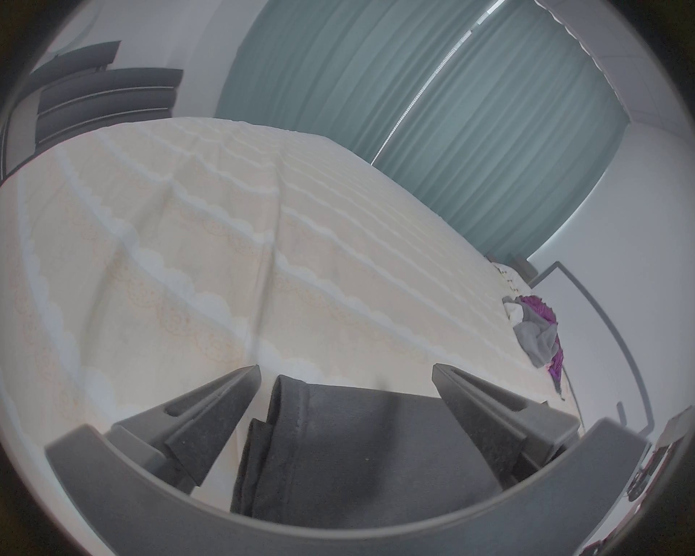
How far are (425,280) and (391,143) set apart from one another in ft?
4.457

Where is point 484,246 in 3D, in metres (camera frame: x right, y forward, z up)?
(1.282, 1.495, 0.292)

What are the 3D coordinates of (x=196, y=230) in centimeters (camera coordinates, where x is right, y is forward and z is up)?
(-12.3, 12.6, 3.9)

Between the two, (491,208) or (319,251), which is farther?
(491,208)

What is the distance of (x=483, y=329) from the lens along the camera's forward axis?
12.19 inches

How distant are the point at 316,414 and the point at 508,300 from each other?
2.563 ft

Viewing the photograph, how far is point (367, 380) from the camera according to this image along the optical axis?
12.6 cm

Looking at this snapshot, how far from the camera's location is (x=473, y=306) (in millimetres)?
356

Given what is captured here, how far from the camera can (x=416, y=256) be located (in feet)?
1.135

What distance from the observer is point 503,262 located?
155.0cm

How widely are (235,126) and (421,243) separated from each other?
56.4 centimetres

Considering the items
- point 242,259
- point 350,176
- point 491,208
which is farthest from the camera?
point 491,208

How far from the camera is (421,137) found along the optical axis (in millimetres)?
1119

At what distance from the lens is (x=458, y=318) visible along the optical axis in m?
0.274

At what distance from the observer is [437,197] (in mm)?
1338

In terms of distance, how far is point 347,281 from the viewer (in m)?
0.189

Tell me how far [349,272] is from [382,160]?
1408 millimetres

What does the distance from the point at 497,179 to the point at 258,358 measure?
1833mm

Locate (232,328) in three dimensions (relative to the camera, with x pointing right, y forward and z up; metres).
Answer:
(-0.069, 0.100, -0.030)

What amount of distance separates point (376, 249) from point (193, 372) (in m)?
0.251

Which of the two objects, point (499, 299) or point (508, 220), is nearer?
point (499, 299)

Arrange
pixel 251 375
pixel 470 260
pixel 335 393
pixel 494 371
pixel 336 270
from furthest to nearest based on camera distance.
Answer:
pixel 470 260, pixel 494 371, pixel 336 270, pixel 335 393, pixel 251 375

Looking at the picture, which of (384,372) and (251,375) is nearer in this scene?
(251,375)
